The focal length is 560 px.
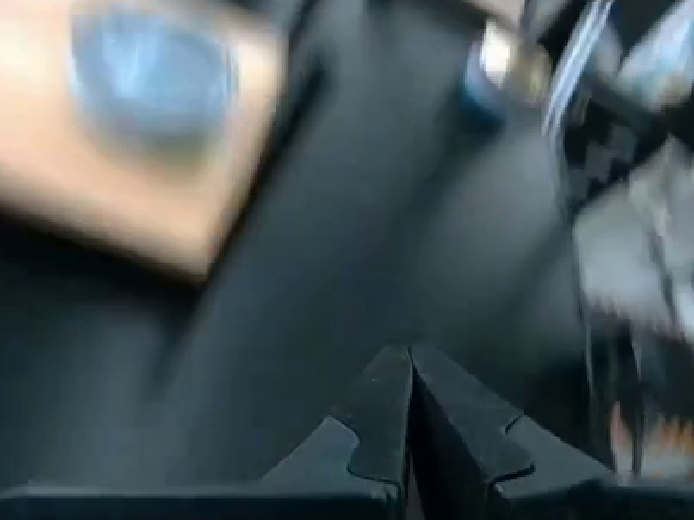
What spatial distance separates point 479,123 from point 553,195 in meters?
0.107

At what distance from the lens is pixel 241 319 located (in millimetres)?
334

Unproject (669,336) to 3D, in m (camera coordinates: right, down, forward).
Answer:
(1.228, 0.292, 2.078)

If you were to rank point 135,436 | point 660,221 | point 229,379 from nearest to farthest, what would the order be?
point 135,436
point 229,379
point 660,221

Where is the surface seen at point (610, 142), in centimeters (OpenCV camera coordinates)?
(36.5, -16.3, 76.5)

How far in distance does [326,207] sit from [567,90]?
0.394 meters

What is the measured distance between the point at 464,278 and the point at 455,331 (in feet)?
0.175

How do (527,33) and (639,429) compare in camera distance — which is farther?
(527,33)

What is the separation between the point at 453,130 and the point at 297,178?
0.674 feet

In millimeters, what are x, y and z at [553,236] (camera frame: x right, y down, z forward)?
(198, -22, 531)

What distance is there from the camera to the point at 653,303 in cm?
215.1

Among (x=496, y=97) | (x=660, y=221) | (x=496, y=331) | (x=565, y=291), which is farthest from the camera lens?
(x=660, y=221)

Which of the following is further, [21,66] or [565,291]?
[565,291]

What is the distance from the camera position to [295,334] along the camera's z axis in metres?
0.345

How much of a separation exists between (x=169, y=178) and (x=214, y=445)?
0.470 ft

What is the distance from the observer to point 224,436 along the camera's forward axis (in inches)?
11.50

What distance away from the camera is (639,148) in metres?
0.768

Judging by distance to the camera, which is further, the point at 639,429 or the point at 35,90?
the point at 639,429

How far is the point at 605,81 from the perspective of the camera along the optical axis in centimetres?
75.0

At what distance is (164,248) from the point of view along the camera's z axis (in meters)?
0.279

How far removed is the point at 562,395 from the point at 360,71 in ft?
1.104

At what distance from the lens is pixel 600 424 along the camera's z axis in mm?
418

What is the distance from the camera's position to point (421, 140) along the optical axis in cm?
51.4
